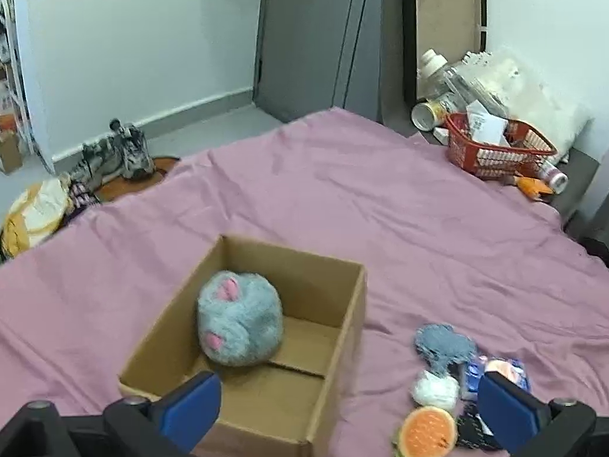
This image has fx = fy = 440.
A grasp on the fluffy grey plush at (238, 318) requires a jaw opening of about 8.2 cm.
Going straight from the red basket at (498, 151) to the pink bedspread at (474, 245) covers 22.7 cm.
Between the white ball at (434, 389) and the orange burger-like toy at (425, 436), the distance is 4.7 cm.
